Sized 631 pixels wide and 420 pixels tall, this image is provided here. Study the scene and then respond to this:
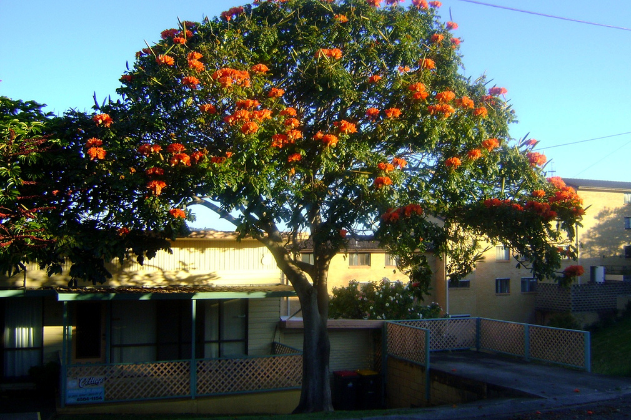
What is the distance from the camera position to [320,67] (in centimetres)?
1105

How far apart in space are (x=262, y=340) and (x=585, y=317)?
2332cm

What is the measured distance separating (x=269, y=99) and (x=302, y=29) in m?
1.80

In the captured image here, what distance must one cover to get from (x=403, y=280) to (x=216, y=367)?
16376 millimetres

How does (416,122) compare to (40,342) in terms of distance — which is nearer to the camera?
(416,122)

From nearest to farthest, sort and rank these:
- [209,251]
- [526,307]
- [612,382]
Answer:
[612,382] < [209,251] < [526,307]

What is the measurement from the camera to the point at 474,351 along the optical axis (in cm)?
1744

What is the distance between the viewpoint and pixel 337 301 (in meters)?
21.9

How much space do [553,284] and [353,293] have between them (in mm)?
15687

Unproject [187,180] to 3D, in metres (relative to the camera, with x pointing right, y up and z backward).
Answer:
(-2.16, 0.51, -9.85)

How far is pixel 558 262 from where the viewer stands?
10.6 meters

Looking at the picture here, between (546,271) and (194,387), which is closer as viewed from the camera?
(546,271)

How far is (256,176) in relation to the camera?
9602 millimetres

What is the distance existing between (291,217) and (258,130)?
1.73 m

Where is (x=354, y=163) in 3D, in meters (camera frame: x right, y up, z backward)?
(0.73, 0.87, -10.91)

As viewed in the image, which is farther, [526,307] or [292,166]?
[526,307]

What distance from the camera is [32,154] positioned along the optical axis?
412 inches

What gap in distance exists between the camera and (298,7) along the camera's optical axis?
38.2 ft

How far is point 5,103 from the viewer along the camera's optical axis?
12.1m

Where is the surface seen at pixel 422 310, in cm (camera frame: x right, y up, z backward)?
(395, -370, -2147)

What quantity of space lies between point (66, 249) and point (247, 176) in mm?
3334

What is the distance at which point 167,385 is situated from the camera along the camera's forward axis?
13320mm

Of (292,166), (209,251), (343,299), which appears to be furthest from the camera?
(343,299)
